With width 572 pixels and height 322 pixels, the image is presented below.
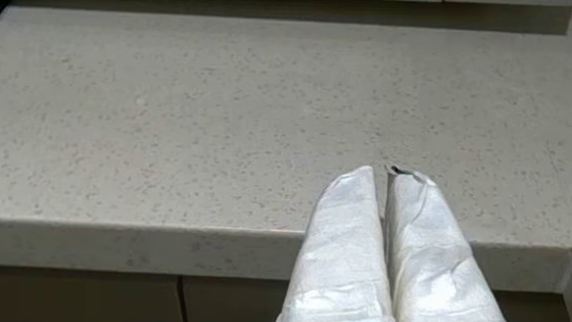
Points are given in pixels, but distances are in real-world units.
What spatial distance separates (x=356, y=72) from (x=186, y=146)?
132 millimetres

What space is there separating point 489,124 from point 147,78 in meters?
0.23

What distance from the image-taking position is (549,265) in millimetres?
344

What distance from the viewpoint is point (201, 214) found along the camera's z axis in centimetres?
35.2

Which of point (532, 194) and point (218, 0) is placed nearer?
point (532, 194)

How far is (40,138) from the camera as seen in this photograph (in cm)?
40.8

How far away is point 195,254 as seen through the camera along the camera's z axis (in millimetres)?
356

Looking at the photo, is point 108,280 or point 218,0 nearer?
point 108,280

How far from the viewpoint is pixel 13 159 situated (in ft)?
1.29

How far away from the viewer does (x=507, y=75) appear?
45.3cm

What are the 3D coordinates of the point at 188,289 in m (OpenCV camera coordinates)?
(-0.058, 0.077, 0.389)

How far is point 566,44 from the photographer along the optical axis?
1.602 ft

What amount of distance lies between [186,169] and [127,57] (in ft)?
0.44

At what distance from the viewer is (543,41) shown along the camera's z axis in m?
0.49

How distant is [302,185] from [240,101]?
9.0cm

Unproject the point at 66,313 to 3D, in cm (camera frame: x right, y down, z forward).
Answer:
(-13.9, 9.6, 41.4)

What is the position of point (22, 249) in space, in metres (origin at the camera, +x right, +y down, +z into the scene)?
(-0.143, 0.049, 0.360)

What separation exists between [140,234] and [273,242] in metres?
0.07

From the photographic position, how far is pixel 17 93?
0.45 meters

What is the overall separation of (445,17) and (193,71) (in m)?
0.20

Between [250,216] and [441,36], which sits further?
[441,36]
